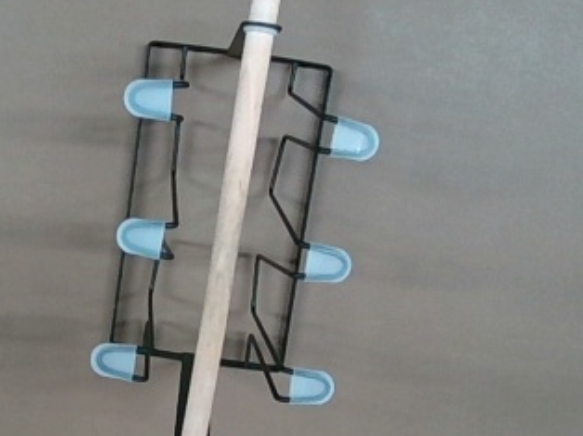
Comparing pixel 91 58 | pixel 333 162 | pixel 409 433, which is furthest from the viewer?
pixel 409 433

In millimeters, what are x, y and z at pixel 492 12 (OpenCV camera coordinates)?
(137, -142, 531)

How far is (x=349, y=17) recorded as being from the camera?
0.519m

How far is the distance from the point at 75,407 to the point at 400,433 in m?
0.253

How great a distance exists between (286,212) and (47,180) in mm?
176

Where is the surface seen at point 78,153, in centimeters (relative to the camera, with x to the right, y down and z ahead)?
(-15.3, -4.7, 50.7)

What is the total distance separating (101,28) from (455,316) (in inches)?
13.17

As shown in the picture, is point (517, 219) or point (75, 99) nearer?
point (75, 99)

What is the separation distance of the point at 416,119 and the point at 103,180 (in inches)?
9.02

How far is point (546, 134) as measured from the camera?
0.549 metres

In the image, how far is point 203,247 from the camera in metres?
0.529

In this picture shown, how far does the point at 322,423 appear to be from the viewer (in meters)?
0.560

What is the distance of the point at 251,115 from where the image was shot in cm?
35.5

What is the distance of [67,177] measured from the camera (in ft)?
1.669

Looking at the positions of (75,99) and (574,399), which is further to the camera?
(574,399)

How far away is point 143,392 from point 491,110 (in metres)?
0.328

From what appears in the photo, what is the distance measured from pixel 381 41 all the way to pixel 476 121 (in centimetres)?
8.9

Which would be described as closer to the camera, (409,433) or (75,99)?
(75,99)

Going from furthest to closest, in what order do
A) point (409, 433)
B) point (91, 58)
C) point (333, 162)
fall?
point (409, 433)
point (333, 162)
point (91, 58)

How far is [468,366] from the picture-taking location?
0.568m

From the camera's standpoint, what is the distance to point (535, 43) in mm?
538

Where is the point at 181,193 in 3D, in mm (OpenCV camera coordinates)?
(-81, -17, 521)

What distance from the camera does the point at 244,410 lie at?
55.1 centimetres
